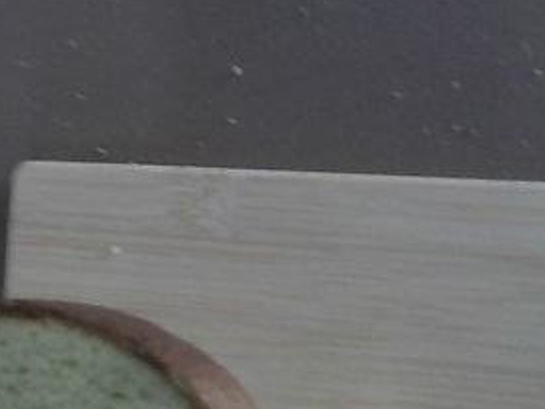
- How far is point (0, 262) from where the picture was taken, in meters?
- approx. 0.248 m
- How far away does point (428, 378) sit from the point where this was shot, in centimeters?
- approx. 21.6 cm
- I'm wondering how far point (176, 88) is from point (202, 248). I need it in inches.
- approx. 1.9 in
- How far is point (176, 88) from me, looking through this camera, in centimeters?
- approx. 24.7 cm
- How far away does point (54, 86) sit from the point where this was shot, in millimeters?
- approx. 251 mm
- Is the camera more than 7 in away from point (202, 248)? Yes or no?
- yes
